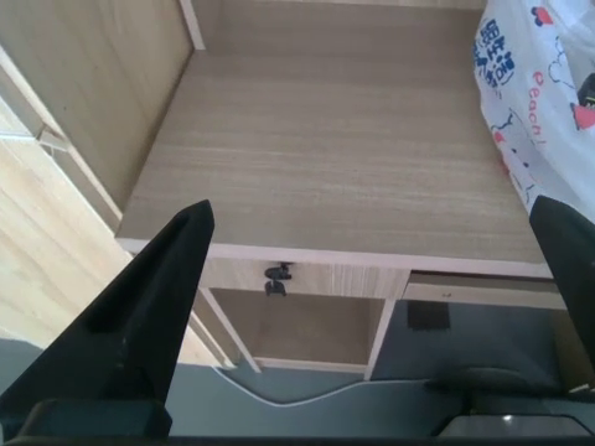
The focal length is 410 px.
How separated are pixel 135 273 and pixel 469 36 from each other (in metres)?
0.637

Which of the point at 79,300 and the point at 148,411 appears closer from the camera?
the point at 148,411

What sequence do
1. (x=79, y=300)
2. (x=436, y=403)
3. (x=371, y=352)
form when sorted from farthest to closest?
(x=436, y=403) > (x=371, y=352) > (x=79, y=300)

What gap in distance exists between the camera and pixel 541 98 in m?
0.366

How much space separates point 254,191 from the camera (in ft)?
1.459

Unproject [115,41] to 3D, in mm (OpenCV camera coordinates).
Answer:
(-181, -181, 432)

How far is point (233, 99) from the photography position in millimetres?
529

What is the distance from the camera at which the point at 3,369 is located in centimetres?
109.8

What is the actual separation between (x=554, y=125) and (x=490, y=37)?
0.155 metres

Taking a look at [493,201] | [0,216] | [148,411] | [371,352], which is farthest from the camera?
[371,352]

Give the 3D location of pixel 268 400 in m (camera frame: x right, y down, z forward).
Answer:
(-0.068, 0.412, 0.958)

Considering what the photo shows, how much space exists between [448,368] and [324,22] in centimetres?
80.5

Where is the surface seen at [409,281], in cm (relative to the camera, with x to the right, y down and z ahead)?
(13.0, 6.9, 47.5)

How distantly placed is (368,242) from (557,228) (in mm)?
292

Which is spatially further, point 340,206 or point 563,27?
point 563,27

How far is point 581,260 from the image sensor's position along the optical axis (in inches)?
3.81

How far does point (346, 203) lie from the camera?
0.429m

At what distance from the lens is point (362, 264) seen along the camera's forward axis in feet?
1.336

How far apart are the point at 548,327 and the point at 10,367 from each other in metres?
1.370

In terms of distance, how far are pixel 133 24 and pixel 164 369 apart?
0.459 meters

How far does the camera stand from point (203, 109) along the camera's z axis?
0.521 m

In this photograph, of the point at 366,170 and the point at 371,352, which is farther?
the point at 371,352

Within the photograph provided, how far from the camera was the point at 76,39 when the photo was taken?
0.378 meters
